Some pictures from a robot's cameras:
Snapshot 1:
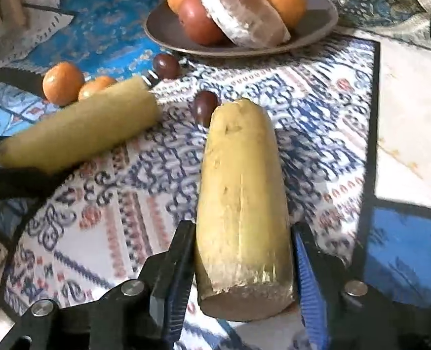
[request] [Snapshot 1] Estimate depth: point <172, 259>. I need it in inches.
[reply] About 3.7 inches from the camera.
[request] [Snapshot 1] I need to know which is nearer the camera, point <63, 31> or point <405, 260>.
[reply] Pretty sure it's point <405, 260>.
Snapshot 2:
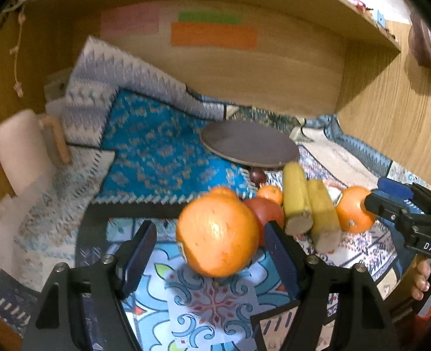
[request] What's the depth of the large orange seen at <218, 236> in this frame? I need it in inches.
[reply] I'd say 4.4 inches.
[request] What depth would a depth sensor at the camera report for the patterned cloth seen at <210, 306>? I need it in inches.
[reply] I'd say 4.5 inches.
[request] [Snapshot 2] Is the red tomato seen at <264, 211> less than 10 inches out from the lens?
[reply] yep
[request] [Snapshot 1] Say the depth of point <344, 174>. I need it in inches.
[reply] Roughly 6.0 inches from the viewpoint.
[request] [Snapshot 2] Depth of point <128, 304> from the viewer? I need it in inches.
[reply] 4.2 inches, roughly.
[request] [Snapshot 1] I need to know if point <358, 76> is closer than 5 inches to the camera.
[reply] nope
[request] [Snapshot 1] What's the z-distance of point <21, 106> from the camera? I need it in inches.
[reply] Its depth is about 9.1 inches.
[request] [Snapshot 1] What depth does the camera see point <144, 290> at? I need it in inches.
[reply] Approximately 3.2 inches.
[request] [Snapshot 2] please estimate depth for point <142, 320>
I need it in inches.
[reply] I'd estimate 3.9 inches.
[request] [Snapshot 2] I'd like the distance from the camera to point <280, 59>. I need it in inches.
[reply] 14.7 inches.
